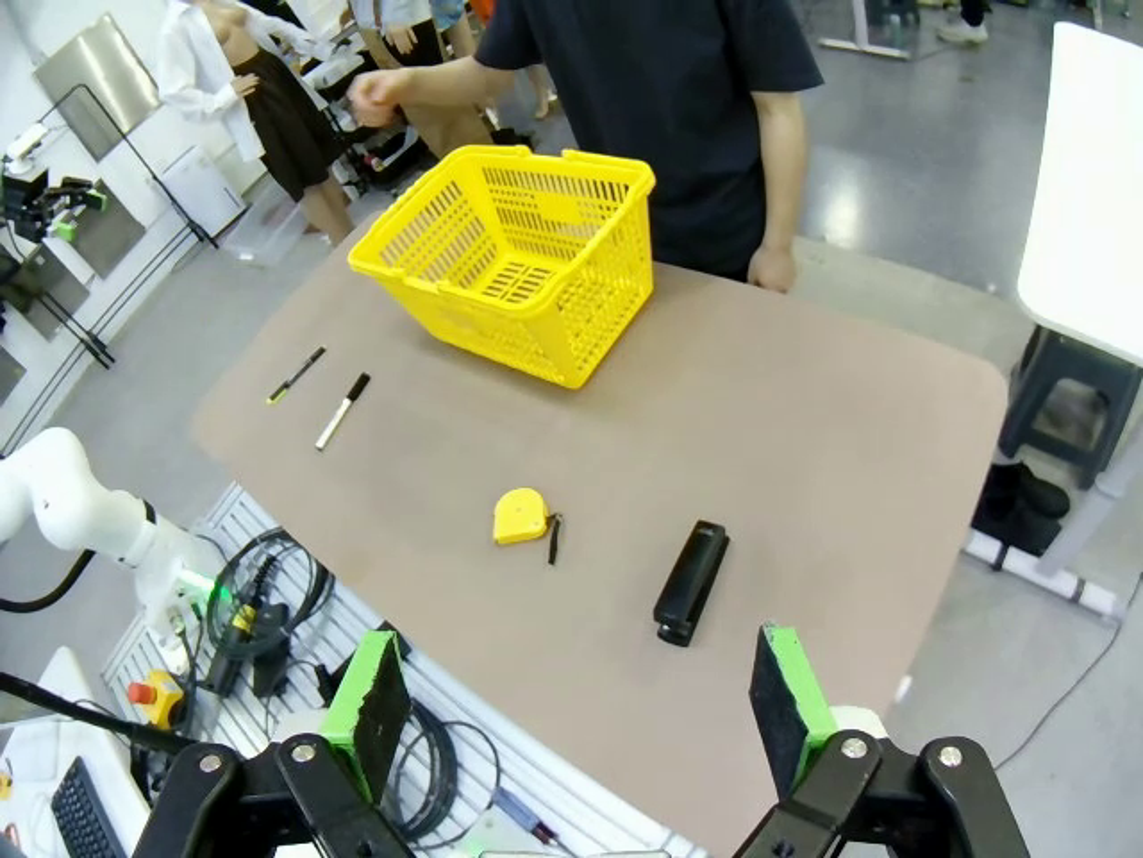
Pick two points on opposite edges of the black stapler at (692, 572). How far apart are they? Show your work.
Actual size ≈ 11.9 cm
Edges: (665, 641), (712, 525)
Apparent size = √((712 − 665)² + (641 − 525)²) = 125 px
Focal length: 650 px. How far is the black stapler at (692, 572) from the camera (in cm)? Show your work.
Depth = focal length × actual size ÷ apparent size = 650 × 11.9 ÷ 125 = 61.9 cm
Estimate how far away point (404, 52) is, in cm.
184.7
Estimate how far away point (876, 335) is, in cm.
70.7
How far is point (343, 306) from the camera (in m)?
1.089
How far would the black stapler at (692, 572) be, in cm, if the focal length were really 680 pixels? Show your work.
Depth = focal length × actual size ÷ apparent size = 680 × 11.9 ÷ 125 = 64.7 cm
